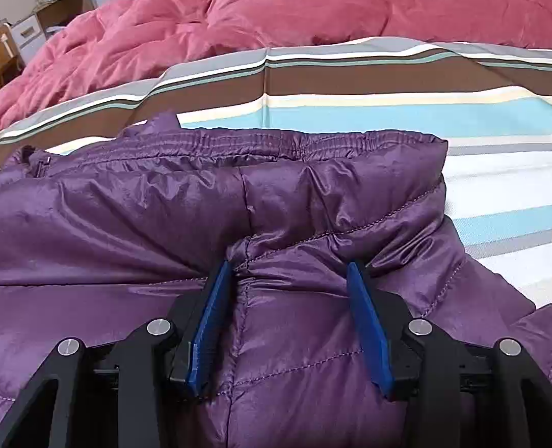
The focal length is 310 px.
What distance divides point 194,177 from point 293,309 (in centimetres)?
6.5

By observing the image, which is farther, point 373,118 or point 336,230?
point 373,118

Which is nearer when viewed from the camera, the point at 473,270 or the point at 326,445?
the point at 326,445

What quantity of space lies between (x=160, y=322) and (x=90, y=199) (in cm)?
7.9

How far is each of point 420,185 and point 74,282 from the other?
6.53 inches

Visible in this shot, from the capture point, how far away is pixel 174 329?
78 millimetres

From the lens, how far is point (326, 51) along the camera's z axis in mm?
268

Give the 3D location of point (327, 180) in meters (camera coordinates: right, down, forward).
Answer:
(0.019, -0.016, 0.117)

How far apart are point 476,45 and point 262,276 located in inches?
13.35

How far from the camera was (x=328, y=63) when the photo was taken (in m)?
0.248

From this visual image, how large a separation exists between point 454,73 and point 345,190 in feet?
0.647

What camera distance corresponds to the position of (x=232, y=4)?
1.505ft

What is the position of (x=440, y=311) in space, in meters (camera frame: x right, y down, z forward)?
(0.061, 0.034, 0.103)

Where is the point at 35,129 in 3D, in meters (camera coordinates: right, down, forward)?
(-0.317, -0.112, 0.306)

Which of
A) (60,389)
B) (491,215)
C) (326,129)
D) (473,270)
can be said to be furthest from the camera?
(326,129)

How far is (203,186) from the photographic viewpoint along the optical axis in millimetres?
121

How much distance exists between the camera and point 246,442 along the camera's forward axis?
7.6 centimetres

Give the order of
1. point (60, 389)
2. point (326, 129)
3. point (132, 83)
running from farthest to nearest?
point (132, 83) > point (326, 129) > point (60, 389)

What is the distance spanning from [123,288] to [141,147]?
0.231ft

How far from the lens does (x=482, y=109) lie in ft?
0.613

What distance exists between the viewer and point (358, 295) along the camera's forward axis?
0.328 feet

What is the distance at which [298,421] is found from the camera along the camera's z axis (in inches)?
3.12

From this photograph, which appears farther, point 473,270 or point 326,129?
point 326,129
